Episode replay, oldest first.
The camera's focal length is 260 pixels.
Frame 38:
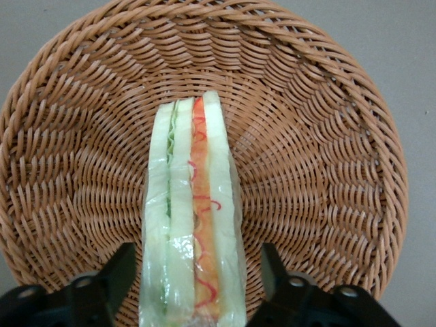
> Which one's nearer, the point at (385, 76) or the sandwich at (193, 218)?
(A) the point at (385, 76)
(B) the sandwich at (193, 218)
B
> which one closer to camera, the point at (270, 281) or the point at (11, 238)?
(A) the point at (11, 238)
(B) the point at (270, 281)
B
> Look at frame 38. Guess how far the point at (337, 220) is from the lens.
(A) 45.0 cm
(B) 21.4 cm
B
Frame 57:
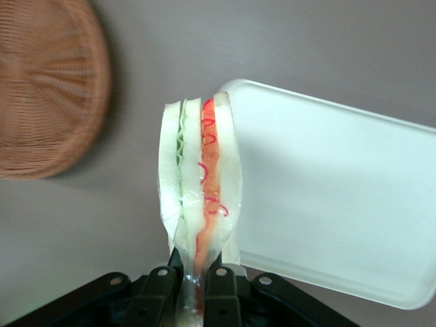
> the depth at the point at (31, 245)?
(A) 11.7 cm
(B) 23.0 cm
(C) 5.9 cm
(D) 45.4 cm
D
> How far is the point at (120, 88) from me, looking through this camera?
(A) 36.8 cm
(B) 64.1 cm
A
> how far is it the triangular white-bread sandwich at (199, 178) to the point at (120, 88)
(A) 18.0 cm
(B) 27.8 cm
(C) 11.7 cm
B
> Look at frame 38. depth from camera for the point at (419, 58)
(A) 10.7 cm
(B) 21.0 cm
B
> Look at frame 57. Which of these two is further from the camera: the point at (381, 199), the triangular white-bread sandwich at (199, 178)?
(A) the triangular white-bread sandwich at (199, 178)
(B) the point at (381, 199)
B
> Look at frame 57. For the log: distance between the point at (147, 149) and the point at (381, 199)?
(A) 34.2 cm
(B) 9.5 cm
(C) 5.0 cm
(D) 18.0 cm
A
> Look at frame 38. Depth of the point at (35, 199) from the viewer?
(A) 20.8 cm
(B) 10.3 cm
A
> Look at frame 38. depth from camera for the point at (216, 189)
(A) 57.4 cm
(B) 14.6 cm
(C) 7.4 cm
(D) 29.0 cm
B
